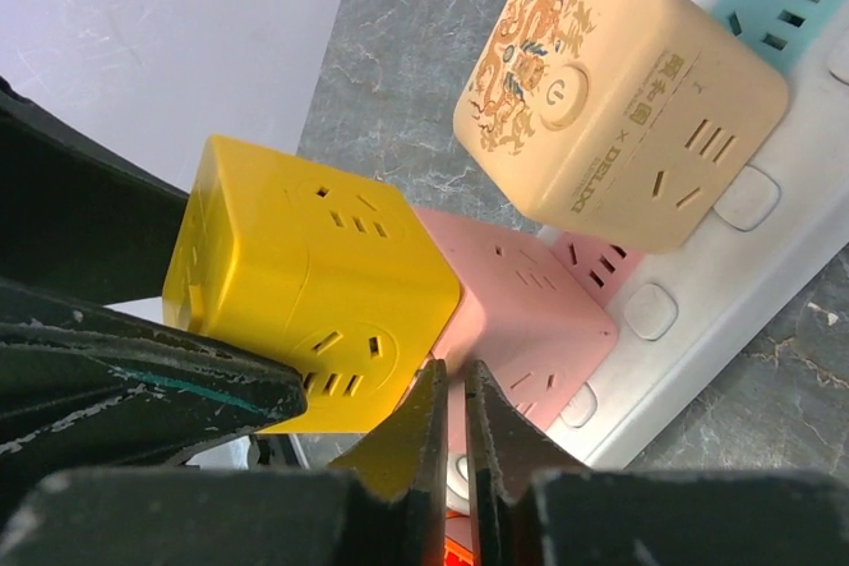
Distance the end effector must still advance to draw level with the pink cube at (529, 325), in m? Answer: Around 0.011 m forward.
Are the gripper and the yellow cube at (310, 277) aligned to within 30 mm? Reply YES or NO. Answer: NO
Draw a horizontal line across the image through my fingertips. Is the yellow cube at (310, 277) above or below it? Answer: In the image, the yellow cube at (310, 277) is above the fingertips.
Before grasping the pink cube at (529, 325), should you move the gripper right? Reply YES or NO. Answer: YES
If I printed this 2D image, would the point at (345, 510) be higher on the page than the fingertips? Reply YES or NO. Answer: NO.
